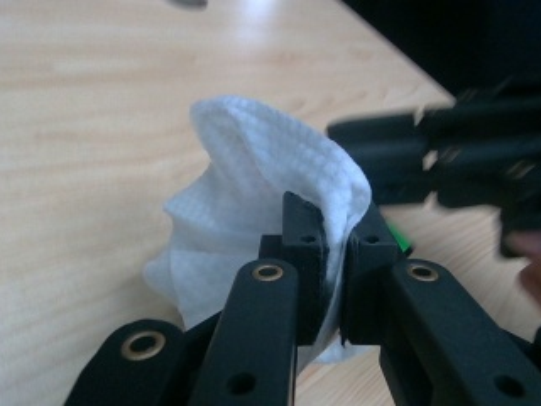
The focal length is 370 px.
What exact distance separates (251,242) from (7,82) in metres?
0.191

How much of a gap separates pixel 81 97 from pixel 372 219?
0.204 m

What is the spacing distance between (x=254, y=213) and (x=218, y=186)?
0.057 feet

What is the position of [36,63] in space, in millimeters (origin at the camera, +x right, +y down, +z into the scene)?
(-141, -84, 227)

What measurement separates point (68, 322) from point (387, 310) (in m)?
0.126

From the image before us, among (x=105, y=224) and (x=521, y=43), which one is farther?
(x=521, y=43)

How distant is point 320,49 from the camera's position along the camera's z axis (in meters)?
0.379

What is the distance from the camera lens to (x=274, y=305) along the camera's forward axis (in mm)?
61

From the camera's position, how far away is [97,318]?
0.482 feet

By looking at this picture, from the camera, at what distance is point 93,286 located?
155mm

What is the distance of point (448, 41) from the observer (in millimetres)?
1094

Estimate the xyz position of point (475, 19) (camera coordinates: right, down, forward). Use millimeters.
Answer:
(605, -540, 1043)

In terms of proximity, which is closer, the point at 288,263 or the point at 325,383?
the point at 288,263

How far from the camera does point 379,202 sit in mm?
135

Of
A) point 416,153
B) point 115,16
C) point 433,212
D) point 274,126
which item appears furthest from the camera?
point 115,16

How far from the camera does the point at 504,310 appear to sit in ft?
0.740

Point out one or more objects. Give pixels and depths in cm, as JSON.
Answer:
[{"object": "white wipe", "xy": [261, 195], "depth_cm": 10.2}]

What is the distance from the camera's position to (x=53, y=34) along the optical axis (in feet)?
0.822
